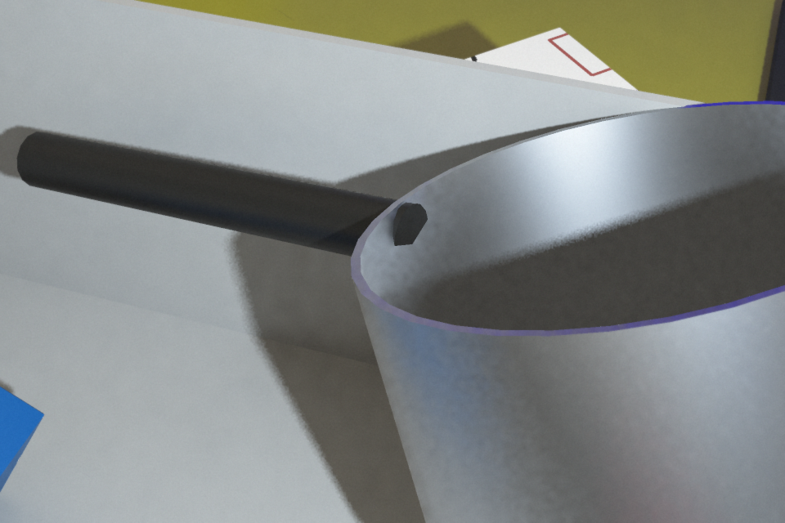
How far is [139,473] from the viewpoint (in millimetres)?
571

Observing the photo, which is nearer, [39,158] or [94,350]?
[39,158]

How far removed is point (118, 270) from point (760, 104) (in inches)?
12.21

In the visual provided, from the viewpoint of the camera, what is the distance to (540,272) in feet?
1.619

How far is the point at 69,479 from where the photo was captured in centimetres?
56.9

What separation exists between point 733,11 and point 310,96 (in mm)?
402

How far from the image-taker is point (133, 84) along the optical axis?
21.84 inches

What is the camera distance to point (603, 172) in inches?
19.13

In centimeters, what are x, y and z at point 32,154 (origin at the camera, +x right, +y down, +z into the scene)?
(-13.8, -4.1, 52.7)

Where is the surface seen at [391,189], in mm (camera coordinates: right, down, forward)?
(0, -29, 544)

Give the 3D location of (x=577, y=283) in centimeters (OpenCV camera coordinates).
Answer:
(6.7, 0.8, 49.9)

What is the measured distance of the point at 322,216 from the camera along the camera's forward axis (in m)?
0.460

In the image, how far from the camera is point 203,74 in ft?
1.767

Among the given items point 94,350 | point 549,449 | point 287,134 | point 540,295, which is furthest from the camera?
point 94,350

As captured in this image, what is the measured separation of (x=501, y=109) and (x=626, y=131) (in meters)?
0.048

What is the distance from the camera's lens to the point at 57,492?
564 millimetres

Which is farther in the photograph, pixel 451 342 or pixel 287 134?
pixel 287 134

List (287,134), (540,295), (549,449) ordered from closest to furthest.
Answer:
1. (549,449)
2. (540,295)
3. (287,134)

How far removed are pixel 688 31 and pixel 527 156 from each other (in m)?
0.379

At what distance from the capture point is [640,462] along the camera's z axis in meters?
0.343

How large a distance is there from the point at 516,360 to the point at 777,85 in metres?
0.469

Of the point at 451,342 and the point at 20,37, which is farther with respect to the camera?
the point at 20,37

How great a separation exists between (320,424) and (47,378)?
127 mm
